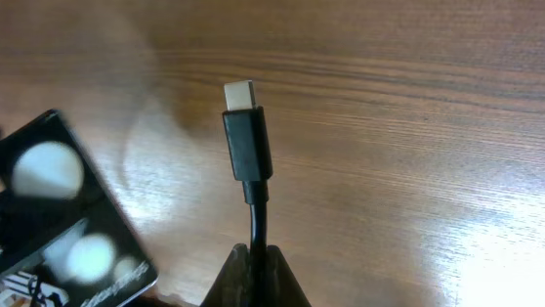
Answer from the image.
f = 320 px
Q1. 83 centimetres: is the surface at (11, 43) farther than that from the camera? Return a boolean.
A1. False

Q2. what is the distance from camera to the surface at (300, 220) minus the distance to the surface at (110, 259)
Roughly is fine. Don't use digits.
A2. Ten centimetres.

Q3. Would you say the surface at (187, 226) sits under 30 centimetres away from the camera? Return a boolean.
A3. False

Q4. distance from camera to the surface at (360, 167)? Roughly is fine. Don't use digits.
A4. Thirty centimetres.

Q5. What's the depth to the surface at (539, 108)? Roughly is fine. Don't use digits.
A5. Twenty-four centimetres.

Q6. depth of the surface at (334, 158)
Roughly is fine. Don't use digits.
A6. Thirty centimetres.

